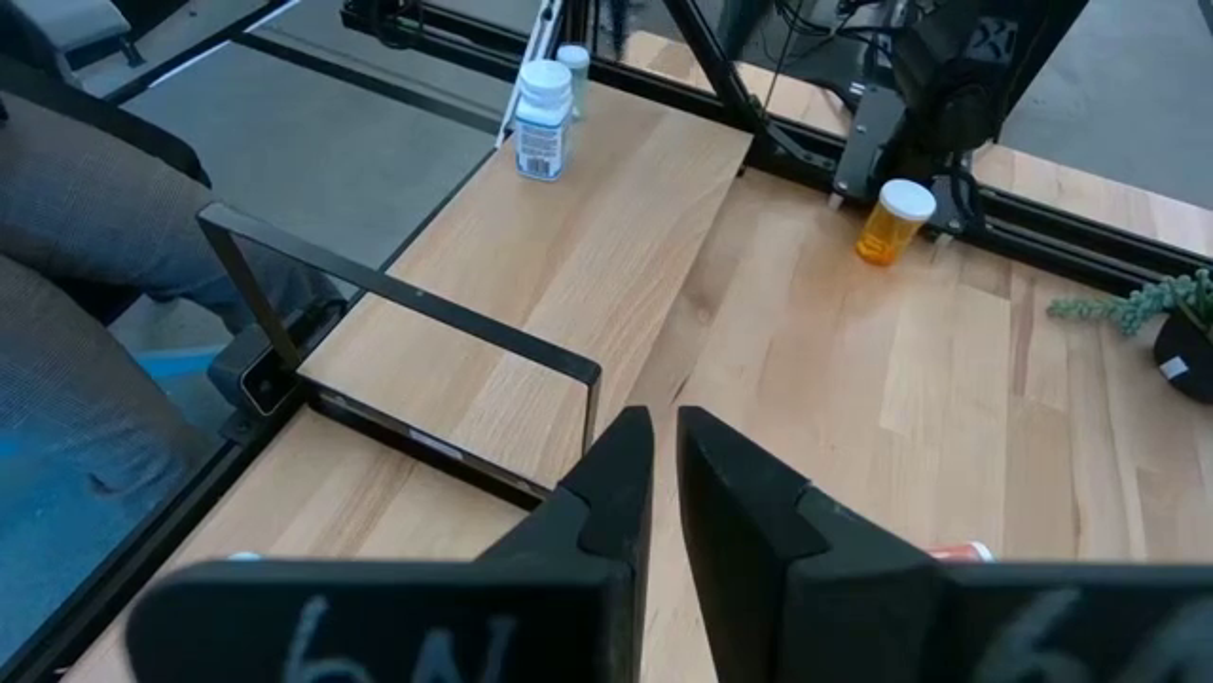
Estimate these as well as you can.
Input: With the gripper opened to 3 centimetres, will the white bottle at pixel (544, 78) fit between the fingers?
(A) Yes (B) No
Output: B
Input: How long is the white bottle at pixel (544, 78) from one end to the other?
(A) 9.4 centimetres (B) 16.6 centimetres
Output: A
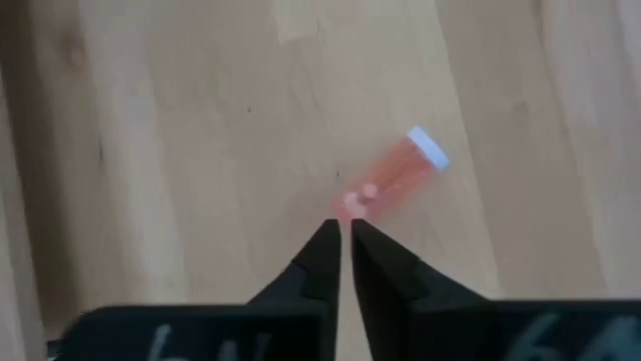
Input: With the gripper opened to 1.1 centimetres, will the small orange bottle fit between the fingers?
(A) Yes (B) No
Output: B
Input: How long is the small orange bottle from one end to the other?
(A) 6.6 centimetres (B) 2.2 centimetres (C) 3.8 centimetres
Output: A
